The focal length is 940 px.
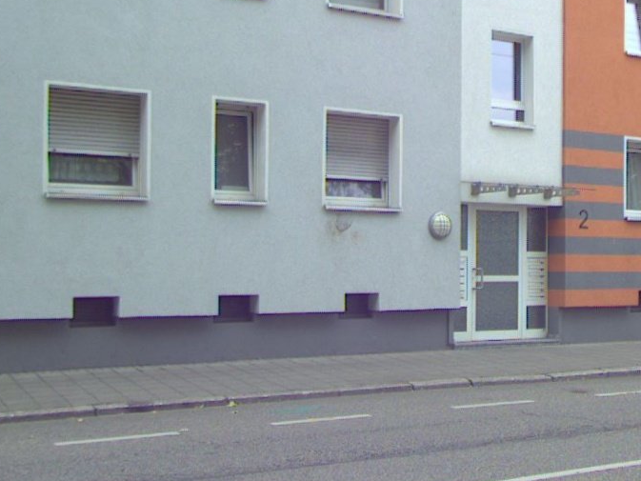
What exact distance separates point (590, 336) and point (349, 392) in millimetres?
6430

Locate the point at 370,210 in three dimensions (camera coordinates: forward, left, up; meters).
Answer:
(13.65, -0.76, 0.41)

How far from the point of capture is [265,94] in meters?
12.9

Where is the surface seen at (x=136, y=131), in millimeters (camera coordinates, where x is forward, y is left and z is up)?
(12355, 2347, 1349)

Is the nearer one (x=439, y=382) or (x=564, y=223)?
(x=439, y=382)

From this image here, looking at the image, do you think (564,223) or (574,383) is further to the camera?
(564,223)

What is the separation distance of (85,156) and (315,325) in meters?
3.83

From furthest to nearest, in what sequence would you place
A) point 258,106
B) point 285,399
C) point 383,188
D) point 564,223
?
point 564,223 → point 383,188 → point 258,106 → point 285,399

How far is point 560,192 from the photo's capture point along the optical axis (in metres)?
15.2

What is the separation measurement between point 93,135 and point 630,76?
9.18 metres

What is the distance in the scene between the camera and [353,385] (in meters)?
10.9

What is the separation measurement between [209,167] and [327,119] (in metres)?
1.95

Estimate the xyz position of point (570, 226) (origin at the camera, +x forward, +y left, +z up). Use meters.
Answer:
(15.34, -4.18, 0.22)

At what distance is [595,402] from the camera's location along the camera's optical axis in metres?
9.40

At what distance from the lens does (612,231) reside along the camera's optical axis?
1571 cm

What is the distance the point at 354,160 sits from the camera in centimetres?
1387

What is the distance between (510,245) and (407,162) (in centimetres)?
264

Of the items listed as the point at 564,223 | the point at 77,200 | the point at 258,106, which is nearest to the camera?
the point at 77,200

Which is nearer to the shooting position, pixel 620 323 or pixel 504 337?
pixel 504 337

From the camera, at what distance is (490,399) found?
9683 millimetres

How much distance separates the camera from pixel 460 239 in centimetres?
1487

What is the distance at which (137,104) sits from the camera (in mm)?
12368

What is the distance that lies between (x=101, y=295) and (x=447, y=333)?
525 cm
